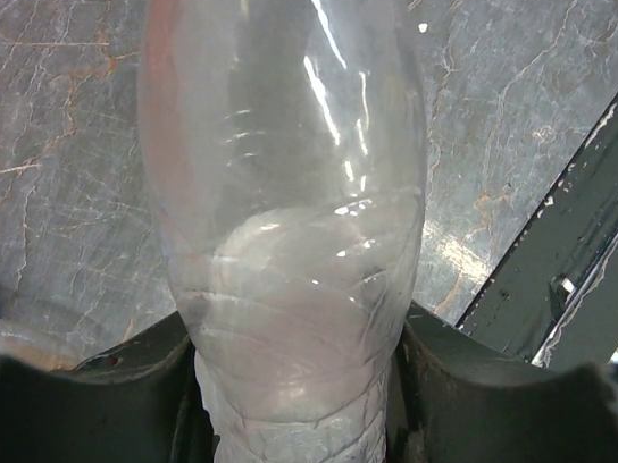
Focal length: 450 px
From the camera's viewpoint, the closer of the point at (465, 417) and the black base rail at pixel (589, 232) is the point at (465, 417).
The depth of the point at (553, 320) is 33 cm.
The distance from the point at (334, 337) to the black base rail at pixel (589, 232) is 33 cm.
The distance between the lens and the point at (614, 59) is 33 cm.
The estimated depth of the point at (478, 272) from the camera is 32 cm.
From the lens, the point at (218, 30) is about 7 cm away.
